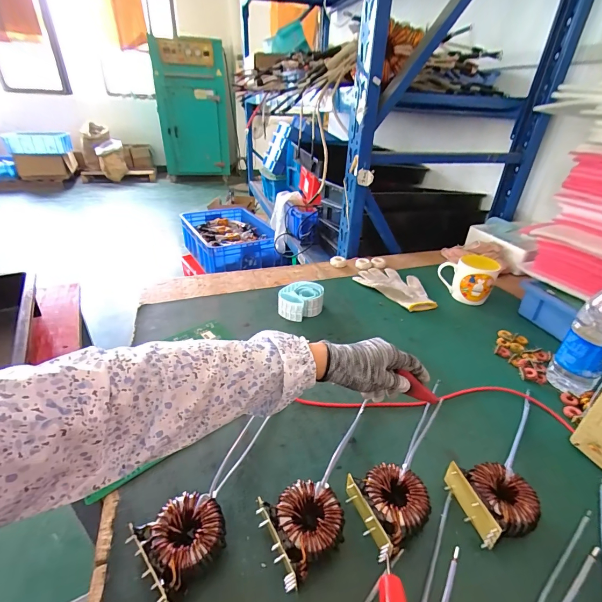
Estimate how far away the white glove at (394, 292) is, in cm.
81.2
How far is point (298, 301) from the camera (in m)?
0.682
